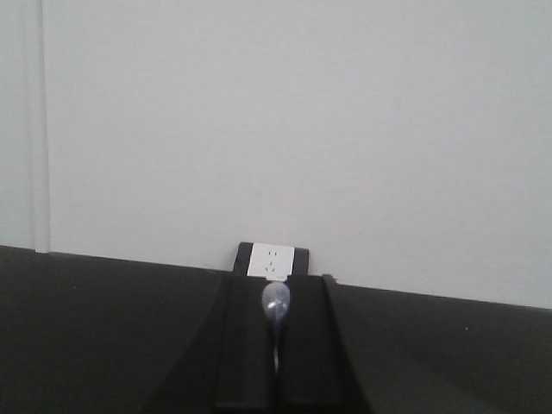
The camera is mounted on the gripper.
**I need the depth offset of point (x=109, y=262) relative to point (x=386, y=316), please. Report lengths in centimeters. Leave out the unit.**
14.8

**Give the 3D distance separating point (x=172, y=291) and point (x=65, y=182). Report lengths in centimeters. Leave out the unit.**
34.2

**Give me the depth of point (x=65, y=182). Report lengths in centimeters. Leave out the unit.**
90.5

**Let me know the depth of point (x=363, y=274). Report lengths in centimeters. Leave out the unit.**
87.8

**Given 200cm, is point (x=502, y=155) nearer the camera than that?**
yes

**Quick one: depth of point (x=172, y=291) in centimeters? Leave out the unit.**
79.7

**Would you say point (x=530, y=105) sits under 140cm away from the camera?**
yes

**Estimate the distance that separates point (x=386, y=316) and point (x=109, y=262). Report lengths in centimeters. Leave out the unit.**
57.2

